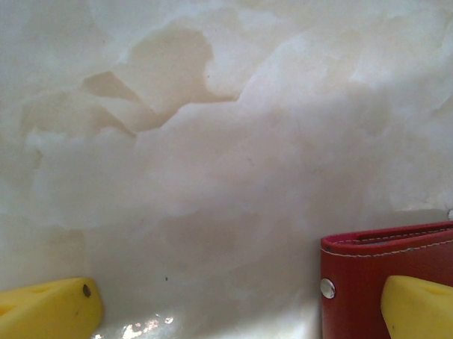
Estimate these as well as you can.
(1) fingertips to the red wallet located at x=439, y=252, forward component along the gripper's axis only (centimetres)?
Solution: About 1.0 cm.
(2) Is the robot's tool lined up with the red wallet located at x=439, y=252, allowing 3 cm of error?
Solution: No
